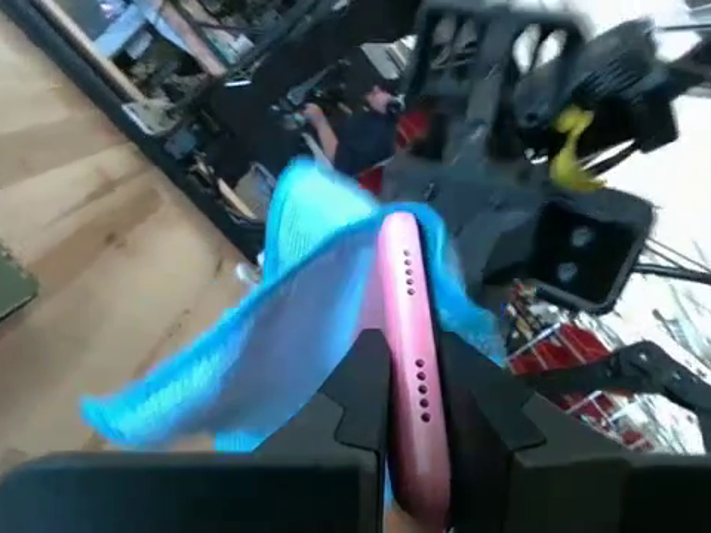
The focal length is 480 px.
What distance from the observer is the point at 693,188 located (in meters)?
3.11

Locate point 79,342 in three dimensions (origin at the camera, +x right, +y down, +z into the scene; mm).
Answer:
(-213, 59, 370)

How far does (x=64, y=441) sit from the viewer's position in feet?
1.00

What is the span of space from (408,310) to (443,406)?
0.82 inches

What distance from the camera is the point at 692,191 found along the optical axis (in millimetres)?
3126

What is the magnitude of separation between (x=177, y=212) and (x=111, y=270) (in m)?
0.23

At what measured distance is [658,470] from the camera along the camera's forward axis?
0.113 feet

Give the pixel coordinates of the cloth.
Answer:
[277,317]

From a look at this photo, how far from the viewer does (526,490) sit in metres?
0.06

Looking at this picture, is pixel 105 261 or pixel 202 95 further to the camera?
pixel 202 95

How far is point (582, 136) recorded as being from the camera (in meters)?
0.22

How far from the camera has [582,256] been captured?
0.20 meters

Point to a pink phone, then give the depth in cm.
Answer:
(406, 356), 9.0 cm

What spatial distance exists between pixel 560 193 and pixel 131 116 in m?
0.64

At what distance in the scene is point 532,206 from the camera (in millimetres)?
200

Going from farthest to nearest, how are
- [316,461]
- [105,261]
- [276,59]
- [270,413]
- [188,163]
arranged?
[188,163], [276,59], [105,261], [270,413], [316,461]

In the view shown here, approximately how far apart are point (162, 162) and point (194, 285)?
203mm

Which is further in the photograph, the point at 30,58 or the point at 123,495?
the point at 30,58

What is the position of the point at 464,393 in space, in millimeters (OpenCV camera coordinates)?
(18, 21, 78)
